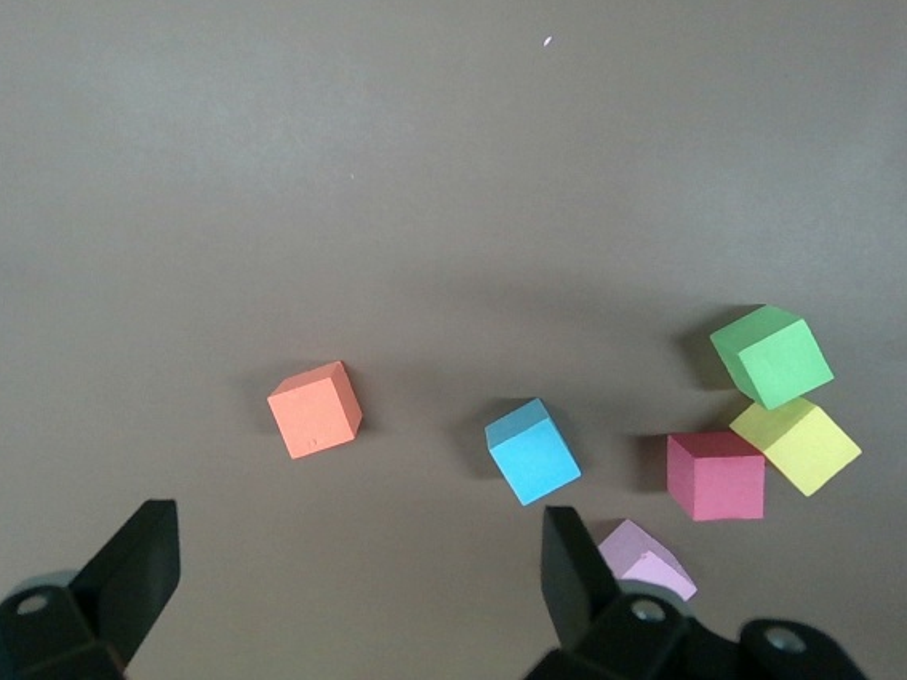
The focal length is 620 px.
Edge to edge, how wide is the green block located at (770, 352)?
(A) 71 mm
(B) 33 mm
A
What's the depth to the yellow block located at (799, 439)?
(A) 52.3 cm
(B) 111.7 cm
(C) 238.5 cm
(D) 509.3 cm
A
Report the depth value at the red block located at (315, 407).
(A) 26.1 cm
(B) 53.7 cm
B
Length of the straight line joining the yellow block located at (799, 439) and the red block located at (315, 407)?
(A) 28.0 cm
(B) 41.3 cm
B
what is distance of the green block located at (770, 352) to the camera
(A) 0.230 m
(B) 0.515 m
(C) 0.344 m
B
